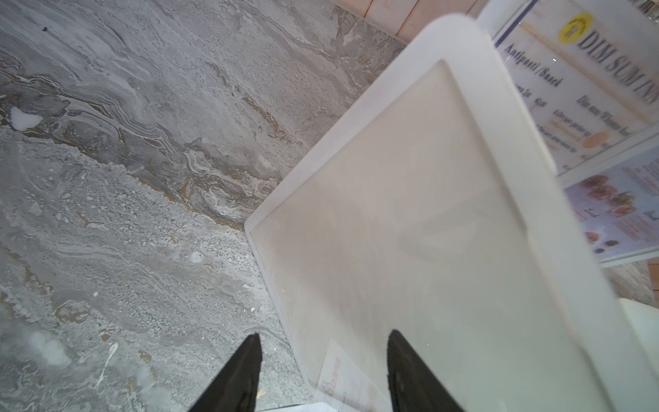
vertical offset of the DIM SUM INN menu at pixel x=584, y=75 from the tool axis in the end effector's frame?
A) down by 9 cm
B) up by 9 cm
B)
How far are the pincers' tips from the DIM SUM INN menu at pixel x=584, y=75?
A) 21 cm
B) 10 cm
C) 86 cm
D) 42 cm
A)
